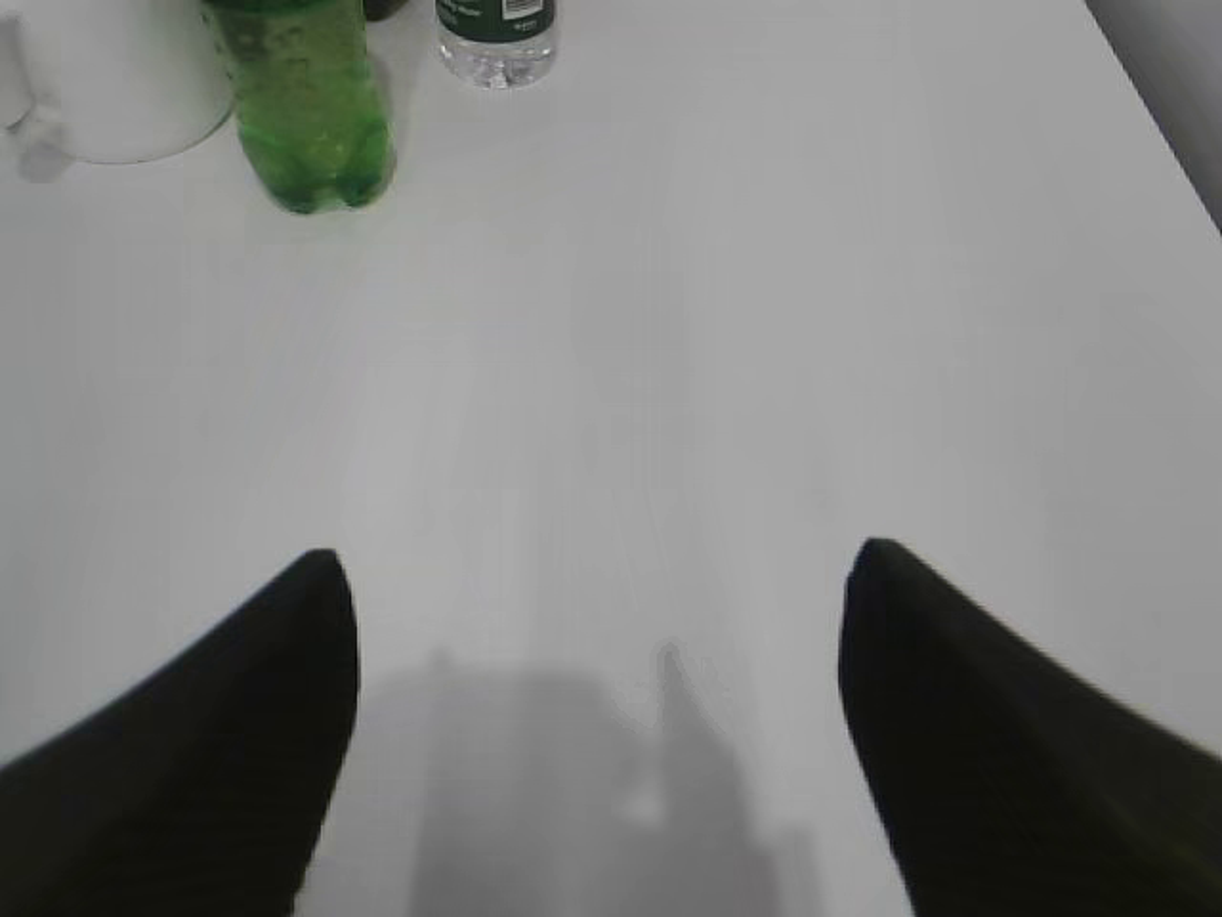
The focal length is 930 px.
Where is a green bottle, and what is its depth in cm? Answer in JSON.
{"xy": [312, 115], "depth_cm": 35.3}
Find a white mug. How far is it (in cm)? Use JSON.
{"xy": [111, 81], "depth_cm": 37.0}
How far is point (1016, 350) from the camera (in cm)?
35.8
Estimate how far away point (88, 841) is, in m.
0.064
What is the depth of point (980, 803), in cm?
8.3
